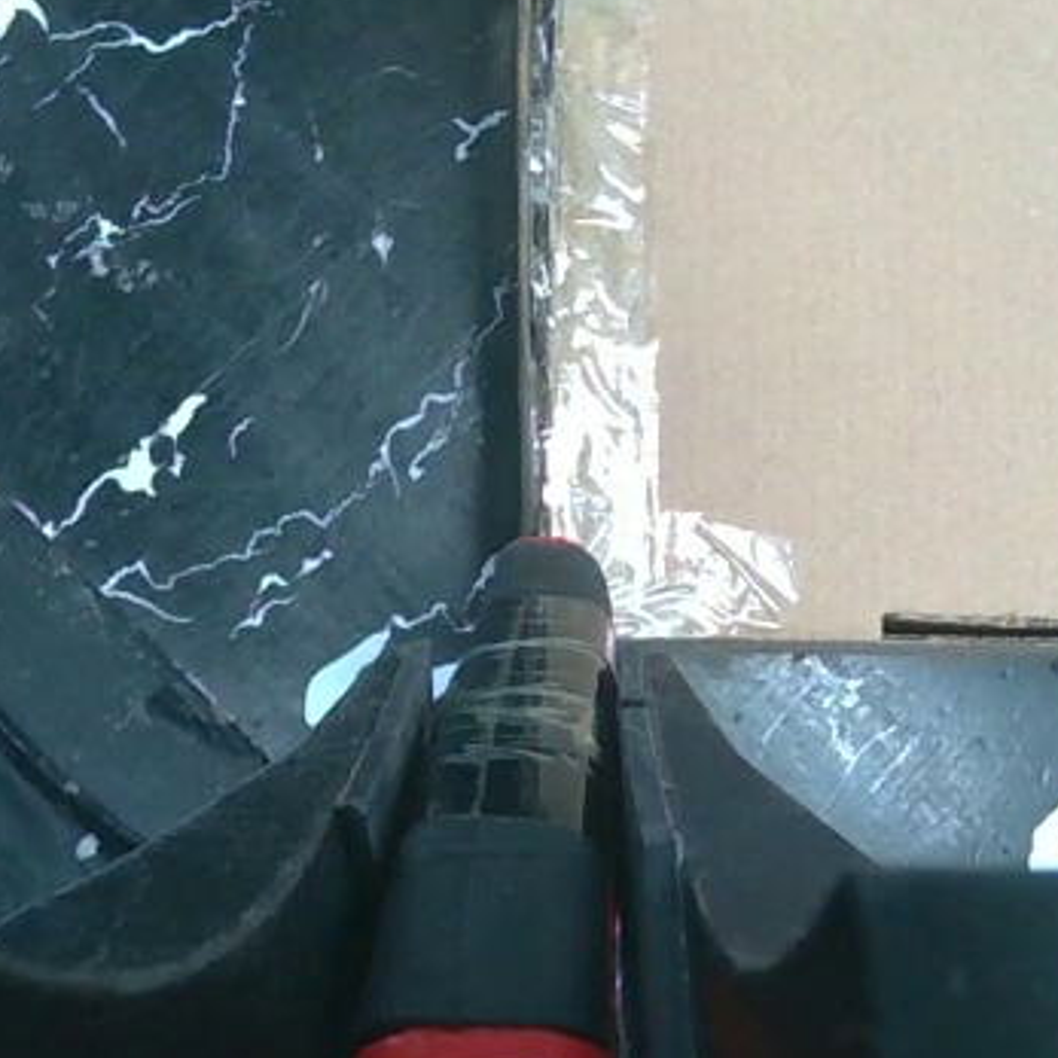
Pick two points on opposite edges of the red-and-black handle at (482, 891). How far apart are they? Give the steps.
Physical size ≈ 1.6 cm
Opposite edges: (388, 891), (605, 891)
Size in pixels = 605 - 388 = 217 px
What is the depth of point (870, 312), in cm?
24.0
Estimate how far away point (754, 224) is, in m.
0.236
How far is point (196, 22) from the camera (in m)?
0.299
